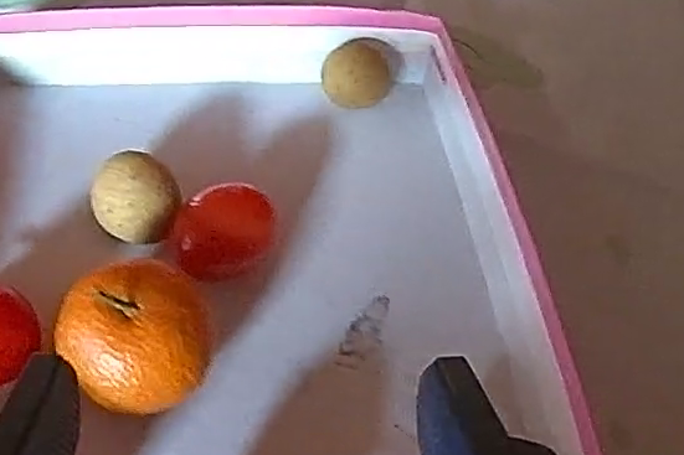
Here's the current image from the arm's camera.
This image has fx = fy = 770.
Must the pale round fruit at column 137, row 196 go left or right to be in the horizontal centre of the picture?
right
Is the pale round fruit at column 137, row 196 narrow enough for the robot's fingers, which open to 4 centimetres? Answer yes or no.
Yes
